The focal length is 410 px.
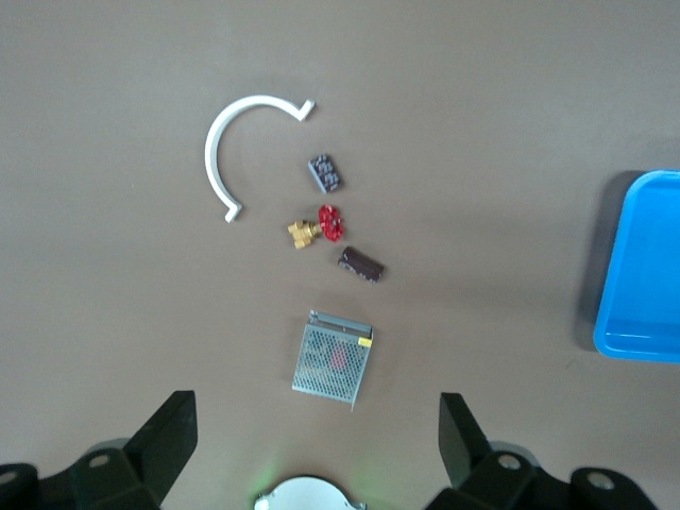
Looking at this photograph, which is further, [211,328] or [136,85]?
[211,328]

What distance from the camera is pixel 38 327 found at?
0.67m

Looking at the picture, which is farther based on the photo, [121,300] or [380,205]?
[121,300]

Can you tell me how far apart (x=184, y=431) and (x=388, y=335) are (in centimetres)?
50.8

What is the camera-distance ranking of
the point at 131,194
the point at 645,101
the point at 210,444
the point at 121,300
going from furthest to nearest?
1. the point at 210,444
2. the point at 121,300
3. the point at 131,194
4. the point at 645,101

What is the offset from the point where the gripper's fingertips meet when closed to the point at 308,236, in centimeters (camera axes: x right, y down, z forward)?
(-3.8, -9.5, 41.3)

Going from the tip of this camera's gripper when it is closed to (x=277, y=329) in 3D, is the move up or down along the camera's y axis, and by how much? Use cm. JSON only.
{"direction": "down", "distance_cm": 4.7}

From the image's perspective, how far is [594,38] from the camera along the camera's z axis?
51.1 centimetres

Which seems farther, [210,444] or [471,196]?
[210,444]

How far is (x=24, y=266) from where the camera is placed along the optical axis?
0.64m

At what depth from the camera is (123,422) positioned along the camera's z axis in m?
0.71

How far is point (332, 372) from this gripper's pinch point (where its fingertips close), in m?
0.46

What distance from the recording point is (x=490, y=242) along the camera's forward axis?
58.5 centimetres

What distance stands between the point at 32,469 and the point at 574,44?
2.102 ft

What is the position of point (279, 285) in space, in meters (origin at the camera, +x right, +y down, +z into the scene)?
(-0.096, 0.039, 0.623)

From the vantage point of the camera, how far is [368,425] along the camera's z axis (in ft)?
2.21

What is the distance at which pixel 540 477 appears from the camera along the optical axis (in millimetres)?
103

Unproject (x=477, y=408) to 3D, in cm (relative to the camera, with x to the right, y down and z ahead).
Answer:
(21.3, 23.7, 65.2)

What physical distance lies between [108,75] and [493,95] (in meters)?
0.52

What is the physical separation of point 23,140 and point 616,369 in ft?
3.09

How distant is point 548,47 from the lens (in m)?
0.52

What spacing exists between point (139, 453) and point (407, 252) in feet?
1.67

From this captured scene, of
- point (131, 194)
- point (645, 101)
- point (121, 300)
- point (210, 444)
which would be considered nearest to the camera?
point (645, 101)

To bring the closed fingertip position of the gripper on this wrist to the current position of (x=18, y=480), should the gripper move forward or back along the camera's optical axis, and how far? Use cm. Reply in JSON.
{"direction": "back", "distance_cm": 6.9}

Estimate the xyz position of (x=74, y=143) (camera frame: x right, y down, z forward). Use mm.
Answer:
(-389, -167, 590)

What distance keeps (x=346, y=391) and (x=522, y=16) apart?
1.835ft

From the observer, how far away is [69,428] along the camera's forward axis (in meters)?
0.72
